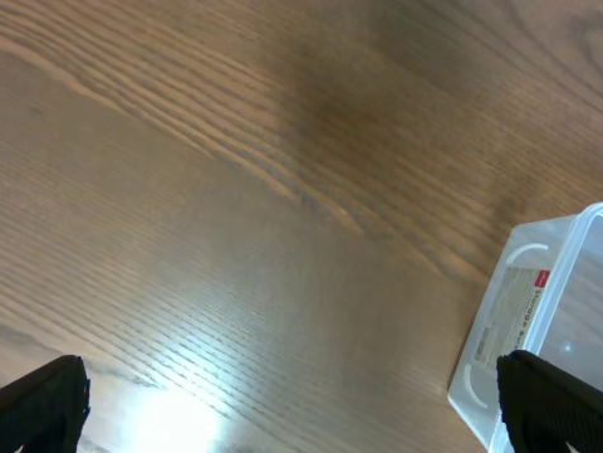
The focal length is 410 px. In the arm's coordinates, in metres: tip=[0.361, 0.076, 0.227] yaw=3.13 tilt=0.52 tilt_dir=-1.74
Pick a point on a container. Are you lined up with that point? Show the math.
Container: at (596, 296)
Where the gripper would land: (277, 283)
Gap right in the picture ≈ 0.277 m
Gap up in the picture ≈ -0.010 m
Picture right, in the arm's axes = (cos(yaw), sin(yaw)) = (cos(3.13), sin(3.13)) = (-1.000, 0.012)
Picture up, in the arm's axes = (-sin(yaw), cos(yaw)) = (-0.012, -1.000)
Move = gap right * picture right + gap up * picture up = 0.277 * (-1.000, 0.012) + (-0.010) * (-0.012, -1.000) = (-0.277, 0.013) m
Goal = tip + move = (0.361, 0.076) + (-0.277, 0.013) = (0.084, 0.089) m
Distance to move = sqrt((-0.277)^2 + 0.013^2) = 0.277 m
Lined up (within 0.02 m)? 0.277 >= 0.02, so no
